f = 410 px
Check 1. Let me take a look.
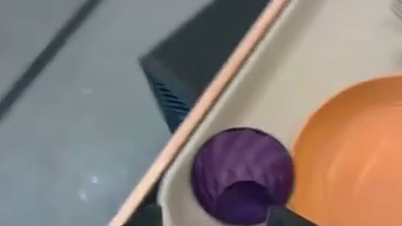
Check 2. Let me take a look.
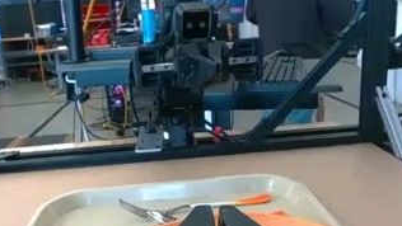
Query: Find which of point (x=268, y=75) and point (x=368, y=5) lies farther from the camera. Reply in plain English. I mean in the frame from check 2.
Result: Looks like point (x=268, y=75).
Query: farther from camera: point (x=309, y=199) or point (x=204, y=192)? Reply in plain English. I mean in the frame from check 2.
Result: Point (x=204, y=192) lies farther out.
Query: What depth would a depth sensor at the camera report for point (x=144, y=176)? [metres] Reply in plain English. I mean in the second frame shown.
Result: About 0.70 m.
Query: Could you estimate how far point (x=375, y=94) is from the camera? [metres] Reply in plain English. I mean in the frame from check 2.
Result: 0.79 m.
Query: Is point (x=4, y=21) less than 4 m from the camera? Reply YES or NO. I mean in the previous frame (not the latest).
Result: YES
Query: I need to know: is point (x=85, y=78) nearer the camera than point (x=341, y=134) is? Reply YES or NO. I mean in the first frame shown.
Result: NO
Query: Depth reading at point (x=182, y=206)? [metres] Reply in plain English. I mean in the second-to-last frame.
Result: It's about 0.49 m away.
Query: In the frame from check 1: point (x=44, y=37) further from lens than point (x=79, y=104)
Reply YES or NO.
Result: YES
